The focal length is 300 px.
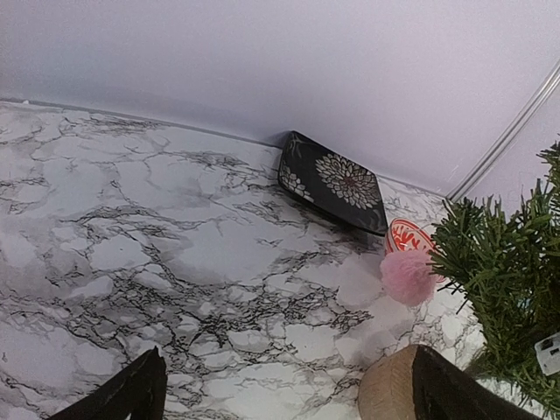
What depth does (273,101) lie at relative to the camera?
48.0 centimetres

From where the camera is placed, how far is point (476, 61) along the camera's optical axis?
498 millimetres

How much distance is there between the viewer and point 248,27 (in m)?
0.37

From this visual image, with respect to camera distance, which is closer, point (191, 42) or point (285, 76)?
point (191, 42)

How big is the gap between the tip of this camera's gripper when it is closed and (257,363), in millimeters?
165

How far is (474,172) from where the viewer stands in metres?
0.79

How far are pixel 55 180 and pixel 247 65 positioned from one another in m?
0.32

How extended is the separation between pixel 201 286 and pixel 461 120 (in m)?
0.70

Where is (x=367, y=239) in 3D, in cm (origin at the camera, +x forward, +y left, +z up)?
(44.7, -12.8, -3.7)

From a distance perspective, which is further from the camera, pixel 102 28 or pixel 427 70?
pixel 427 70

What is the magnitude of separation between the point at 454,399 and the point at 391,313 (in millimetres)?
317

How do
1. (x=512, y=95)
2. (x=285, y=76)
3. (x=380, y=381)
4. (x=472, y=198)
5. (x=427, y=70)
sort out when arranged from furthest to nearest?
(x=472, y=198) > (x=512, y=95) > (x=427, y=70) > (x=285, y=76) > (x=380, y=381)

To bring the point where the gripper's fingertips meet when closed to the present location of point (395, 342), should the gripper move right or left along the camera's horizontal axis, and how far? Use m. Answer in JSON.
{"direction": "right", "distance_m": 0.134}

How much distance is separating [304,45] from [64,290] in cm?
45.6

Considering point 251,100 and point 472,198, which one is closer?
point 251,100

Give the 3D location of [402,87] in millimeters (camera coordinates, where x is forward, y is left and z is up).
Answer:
(517, -231, 253)

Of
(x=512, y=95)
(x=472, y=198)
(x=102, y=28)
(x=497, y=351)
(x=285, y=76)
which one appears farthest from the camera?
(x=472, y=198)

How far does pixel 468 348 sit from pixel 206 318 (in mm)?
399

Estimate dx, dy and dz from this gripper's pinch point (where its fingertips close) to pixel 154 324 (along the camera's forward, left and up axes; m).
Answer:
(0.126, 0.110, -0.037)

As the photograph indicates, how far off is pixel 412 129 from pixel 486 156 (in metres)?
0.36

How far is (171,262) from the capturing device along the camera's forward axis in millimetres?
270

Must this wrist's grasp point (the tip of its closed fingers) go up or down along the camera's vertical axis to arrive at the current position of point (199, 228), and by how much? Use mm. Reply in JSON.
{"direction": "up", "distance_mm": 39}

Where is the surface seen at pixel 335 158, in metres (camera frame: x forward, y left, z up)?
(0.551, -0.095, 0.109)

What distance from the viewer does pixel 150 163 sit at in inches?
13.63

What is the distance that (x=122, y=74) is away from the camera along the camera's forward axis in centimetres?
36.7

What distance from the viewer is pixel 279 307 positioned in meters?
0.29

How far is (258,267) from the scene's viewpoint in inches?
12.39
